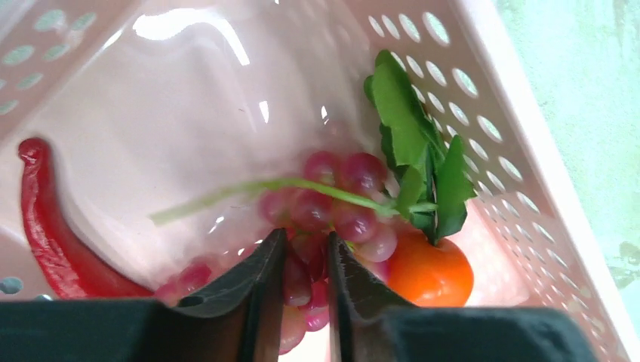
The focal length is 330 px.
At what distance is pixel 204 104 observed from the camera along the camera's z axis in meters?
0.144

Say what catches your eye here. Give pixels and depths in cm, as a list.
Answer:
- orange carrot (429,268): 14.0 cm
- red chili (53,234): 14.3 cm

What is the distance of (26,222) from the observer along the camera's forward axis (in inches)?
5.45

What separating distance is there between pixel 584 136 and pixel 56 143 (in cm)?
26.4

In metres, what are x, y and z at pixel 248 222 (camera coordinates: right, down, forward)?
(-0.040, 0.021, 0.172)

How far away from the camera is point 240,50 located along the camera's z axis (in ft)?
0.444

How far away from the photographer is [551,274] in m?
0.144

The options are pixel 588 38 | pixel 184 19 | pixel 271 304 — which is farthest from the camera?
pixel 588 38

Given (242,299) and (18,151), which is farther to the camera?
(18,151)

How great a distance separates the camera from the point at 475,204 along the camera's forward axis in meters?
0.178

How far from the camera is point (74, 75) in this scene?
0.122 metres

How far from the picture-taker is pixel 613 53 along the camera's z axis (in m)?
0.157

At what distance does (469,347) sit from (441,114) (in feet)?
0.338

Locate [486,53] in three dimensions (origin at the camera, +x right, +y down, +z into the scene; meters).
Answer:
(0.034, -0.027, 0.067)

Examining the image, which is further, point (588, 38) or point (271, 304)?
point (588, 38)

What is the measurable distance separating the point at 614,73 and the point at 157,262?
0.257 m

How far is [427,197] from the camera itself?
0.135 meters

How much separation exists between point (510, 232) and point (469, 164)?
48 millimetres
